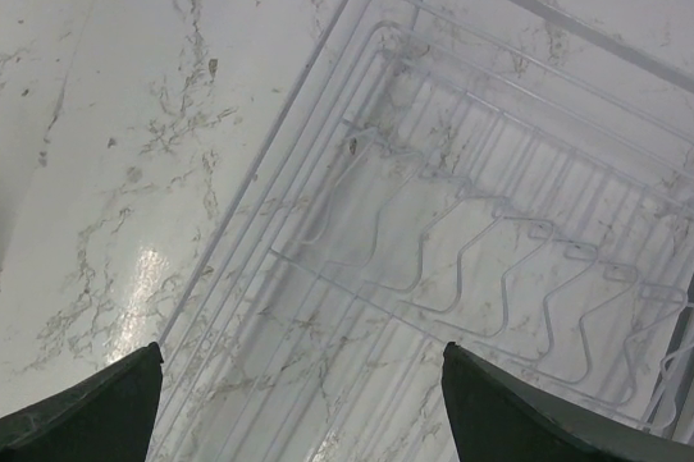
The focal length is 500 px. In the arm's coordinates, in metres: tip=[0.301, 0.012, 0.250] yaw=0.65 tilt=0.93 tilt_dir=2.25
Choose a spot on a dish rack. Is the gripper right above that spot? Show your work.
Dish rack: pixel (485, 193)
Where the gripper would land: (316, 338)
Gap right in the image ≈ 0.132 m
Gap up in the image ≈ 0.109 m
Image right, in the arm's axes = (cos(yaw), sin(yaw)) = (cos(0.65), sin(0.65)) = (0.796, 0.605)
Image up, in the arm's axes = (-sin(yaw), cos(yaw)) = (-0.605, 0.796)
Move = gap right × image right + gap up × image up = 0.132 × (0.796, 0.605) + 0.109 × (-0.605, 0.796) = (0.039, 0.167) m
Goal = tip + move = (0.301, 0.012) + (0.039, 0.167) = (0.340, 0.179) m
Length of the move = √(0.039² + 0.167²) = 0.171 m
Lined up (within 0.02 m)? 0.171 ≥ 0.02, so no
